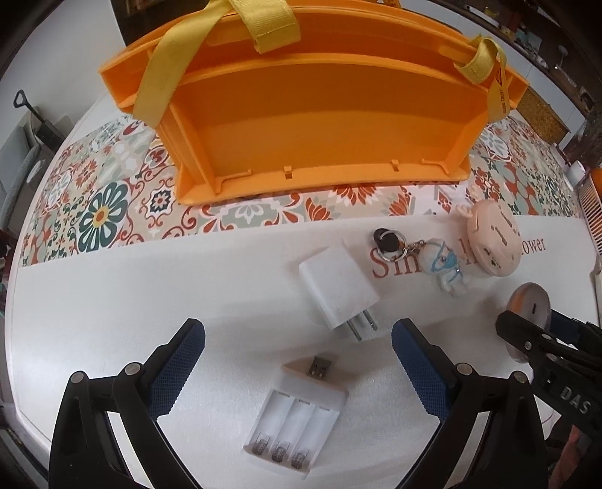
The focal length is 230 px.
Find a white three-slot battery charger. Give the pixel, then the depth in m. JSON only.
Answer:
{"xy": [297, 413], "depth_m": 0.123}

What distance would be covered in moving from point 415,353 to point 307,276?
0.263ft

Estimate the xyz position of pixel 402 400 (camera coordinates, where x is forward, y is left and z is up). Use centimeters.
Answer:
(12.9, -7.4, -10.2)

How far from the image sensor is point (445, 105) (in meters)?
0.12

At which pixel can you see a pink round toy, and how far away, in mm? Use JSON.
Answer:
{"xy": [492, 240], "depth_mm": 136}

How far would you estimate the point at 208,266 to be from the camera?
167 mm

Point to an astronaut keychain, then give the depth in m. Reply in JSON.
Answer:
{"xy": [447, 266], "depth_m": 0.142}

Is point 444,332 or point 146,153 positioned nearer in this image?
point 444,332

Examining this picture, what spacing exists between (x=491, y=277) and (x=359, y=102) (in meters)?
0.19

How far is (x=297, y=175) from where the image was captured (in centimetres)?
17.7

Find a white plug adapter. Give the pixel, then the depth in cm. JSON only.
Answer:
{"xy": [339, 293], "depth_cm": 13.7}

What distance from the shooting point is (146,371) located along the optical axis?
6.2 cm

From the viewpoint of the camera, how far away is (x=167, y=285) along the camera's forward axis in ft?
0.53

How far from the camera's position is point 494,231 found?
0.14 metres

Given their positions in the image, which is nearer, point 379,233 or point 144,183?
point 379,233

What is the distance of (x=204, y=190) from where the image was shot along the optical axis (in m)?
0.17

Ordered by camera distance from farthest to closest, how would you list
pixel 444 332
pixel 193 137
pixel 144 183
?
pixel 144 183 > pixel 444 332 > pixel 193 137

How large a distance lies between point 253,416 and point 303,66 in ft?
0.70

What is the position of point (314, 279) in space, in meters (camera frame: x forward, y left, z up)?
(0.141, -0.010, -0.014)

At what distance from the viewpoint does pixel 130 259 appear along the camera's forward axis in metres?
0.17

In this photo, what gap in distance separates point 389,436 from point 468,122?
0.25 m

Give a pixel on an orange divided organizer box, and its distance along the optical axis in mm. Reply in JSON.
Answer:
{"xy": [319, 124], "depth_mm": 139}
